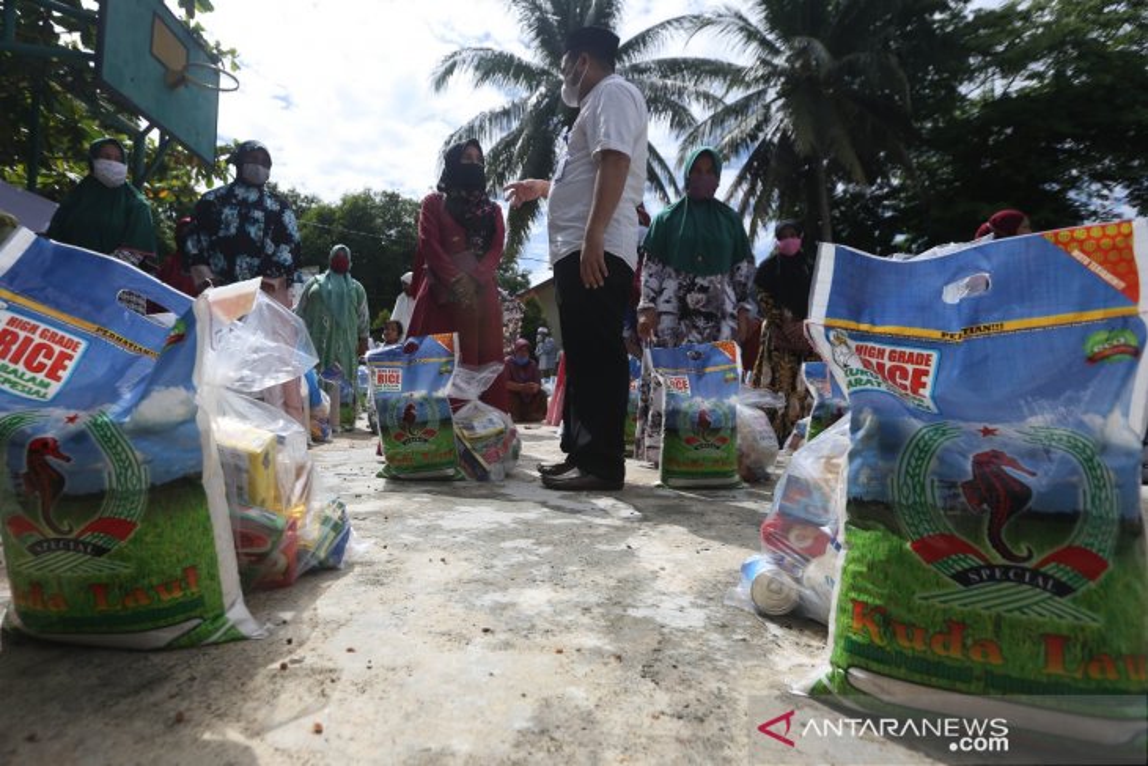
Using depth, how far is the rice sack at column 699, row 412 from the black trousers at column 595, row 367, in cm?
43.9 centimetres

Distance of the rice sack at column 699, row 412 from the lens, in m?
3.113 metres

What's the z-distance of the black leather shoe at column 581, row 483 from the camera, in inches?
116.8 inches

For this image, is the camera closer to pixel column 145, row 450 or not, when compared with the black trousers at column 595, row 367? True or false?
True

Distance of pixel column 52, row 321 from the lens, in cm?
152.3 centimetres

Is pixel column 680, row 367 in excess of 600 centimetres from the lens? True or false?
False

